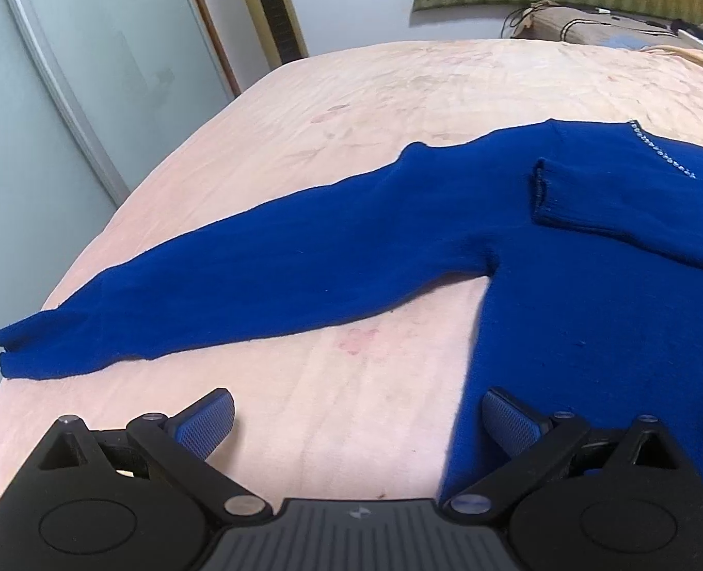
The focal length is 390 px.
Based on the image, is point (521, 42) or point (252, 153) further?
point (521, 42)

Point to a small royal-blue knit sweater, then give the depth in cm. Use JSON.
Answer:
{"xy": [621, 276], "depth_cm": 17.1}

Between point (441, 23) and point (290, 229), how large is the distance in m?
1.29

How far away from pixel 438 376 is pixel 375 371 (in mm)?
29

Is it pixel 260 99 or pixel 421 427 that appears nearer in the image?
pixel 421 427

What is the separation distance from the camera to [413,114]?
13.81 inches

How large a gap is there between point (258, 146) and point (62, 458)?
1.198ft

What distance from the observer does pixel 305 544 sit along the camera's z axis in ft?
0.17

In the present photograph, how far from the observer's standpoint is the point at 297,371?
0.604ft

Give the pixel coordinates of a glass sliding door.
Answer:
(53, 84)

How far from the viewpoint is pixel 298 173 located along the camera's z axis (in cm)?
31.8

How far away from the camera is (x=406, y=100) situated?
383 mm

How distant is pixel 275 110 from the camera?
45.6 centimetres

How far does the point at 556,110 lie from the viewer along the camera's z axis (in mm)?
312

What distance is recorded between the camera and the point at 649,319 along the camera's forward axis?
5.90 inches

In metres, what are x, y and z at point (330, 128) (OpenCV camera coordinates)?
(-0.021, -0.158, 0.369)

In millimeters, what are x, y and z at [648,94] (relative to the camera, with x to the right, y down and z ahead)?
(350, -232, 316)

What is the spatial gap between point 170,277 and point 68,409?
12.1 cm

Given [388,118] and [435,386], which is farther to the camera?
[388,118]

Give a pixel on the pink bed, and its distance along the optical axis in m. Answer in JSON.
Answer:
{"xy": [364, 111], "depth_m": 0.383}
